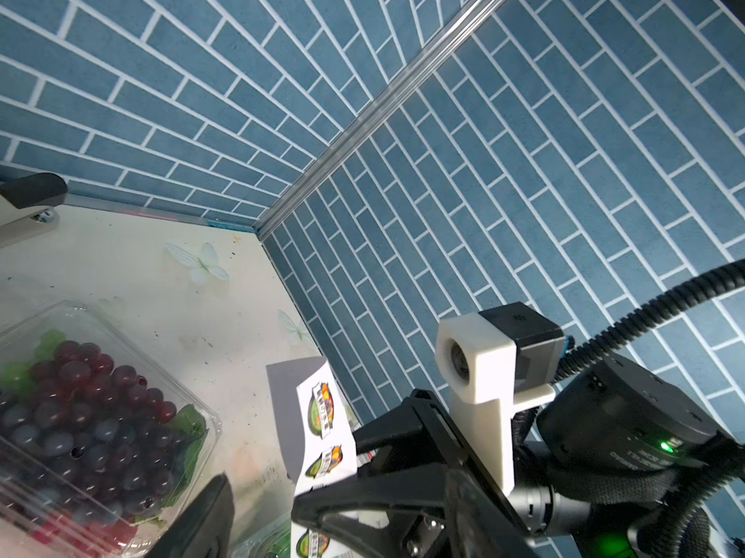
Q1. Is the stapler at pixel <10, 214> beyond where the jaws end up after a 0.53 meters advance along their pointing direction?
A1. No.

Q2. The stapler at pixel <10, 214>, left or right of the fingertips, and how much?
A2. Left: 13 inches.

